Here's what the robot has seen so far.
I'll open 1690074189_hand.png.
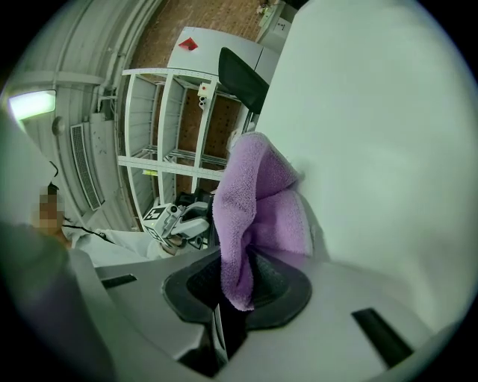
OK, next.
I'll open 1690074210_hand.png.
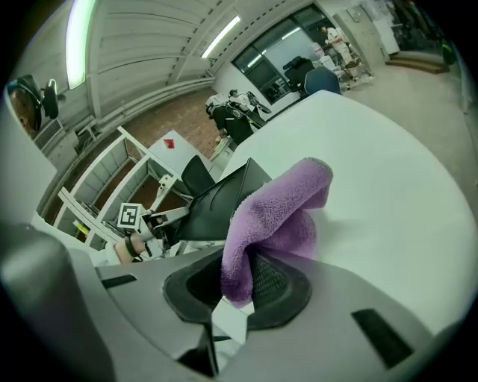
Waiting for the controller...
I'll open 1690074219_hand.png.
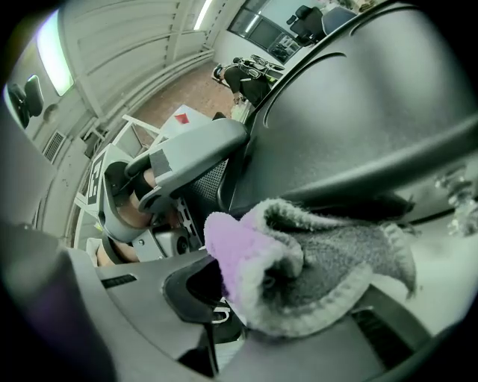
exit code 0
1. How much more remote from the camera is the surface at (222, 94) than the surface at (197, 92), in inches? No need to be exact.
About 12 inches.
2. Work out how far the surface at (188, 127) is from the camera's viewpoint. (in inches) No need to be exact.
About 47 inches.
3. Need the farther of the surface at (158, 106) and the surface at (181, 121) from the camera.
The surface at (158, 106).
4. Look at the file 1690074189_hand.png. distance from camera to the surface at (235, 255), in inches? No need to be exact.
About 3 inches.
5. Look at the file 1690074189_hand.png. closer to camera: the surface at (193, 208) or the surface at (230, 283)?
The surface at (230, 283).
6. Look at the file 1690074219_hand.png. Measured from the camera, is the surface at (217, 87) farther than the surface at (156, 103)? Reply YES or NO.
YES.
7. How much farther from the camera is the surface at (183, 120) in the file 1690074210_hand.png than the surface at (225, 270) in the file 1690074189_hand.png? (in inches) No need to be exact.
87 inches.
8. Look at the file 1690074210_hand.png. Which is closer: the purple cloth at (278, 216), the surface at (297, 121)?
The purple cloth at (278, 216).
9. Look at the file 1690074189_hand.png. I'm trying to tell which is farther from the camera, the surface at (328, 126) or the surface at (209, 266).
The surface at (328, 126).
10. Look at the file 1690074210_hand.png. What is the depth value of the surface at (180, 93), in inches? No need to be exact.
About 86 inches.
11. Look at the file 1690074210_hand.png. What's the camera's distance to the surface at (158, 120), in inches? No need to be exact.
About 73 inches.
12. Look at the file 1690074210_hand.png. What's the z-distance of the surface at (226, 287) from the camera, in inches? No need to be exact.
About 3 inches.
